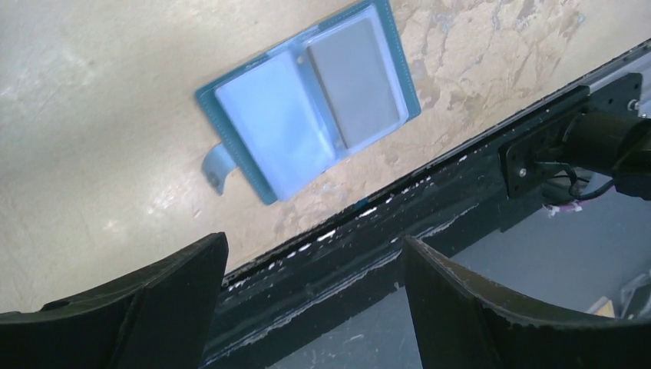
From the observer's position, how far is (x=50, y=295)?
0.796 ft

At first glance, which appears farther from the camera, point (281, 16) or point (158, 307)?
point (281, 16)

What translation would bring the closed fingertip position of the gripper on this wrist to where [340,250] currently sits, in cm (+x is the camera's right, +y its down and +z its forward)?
(1.8, 3.7, 17.4)

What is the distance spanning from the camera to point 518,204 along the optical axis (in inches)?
15.28

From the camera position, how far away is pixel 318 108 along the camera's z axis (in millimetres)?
252

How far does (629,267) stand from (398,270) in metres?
0.48

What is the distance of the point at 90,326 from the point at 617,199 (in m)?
0.61

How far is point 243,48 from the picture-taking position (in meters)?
0.23

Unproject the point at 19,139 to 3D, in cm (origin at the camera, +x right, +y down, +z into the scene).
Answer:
(-19.2, -2.9, 20.1)

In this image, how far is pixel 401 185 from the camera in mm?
324

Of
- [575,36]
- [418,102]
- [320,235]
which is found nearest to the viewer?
[418,102]

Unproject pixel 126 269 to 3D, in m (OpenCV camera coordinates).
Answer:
(-0.160, 0.064, 0.256)

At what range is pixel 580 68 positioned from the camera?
354mm

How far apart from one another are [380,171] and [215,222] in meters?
0.15

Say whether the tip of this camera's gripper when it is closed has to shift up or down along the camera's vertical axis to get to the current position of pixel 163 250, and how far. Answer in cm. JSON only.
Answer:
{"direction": "down", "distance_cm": 2.6}

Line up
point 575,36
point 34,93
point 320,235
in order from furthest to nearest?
point 575,36, point 320,235, point 34,93

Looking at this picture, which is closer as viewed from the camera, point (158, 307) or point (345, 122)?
point (158, 307)

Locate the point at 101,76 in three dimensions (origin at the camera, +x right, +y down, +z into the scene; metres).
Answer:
(-0.143, -0.069, 0.204)

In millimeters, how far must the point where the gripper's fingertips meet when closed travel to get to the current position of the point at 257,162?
109

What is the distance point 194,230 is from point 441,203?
0.24 metres

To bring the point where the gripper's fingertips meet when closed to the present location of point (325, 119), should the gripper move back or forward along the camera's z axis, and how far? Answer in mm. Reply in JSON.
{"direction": "forward", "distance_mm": 109}

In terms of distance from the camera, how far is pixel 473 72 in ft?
1.00

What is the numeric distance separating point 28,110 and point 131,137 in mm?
55

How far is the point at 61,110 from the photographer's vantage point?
0.20 meters

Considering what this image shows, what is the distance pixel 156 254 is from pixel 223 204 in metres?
0.07

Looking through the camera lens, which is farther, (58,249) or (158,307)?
(58,249)

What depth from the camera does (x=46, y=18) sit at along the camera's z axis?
18.5 centimetres
